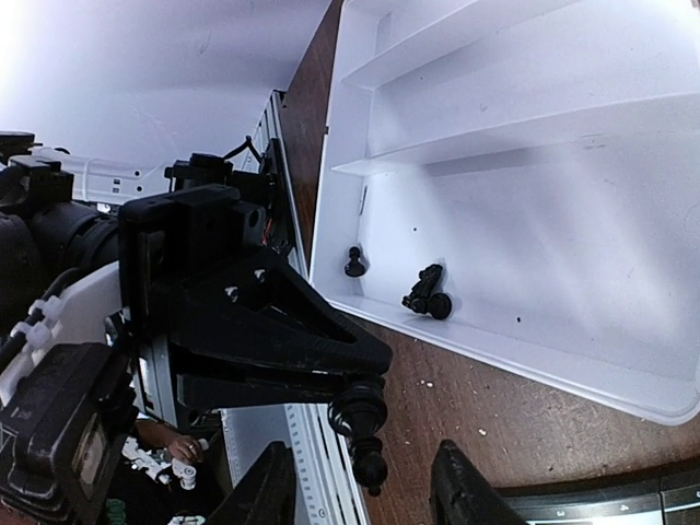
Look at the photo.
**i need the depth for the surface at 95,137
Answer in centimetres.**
56.8cm

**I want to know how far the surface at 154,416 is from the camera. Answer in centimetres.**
13.6cm

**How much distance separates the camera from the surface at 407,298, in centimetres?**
22.5cm

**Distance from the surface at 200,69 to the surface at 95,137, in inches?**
10.5in

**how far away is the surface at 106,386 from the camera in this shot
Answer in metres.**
0.080m

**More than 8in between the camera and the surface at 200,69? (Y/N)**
Y

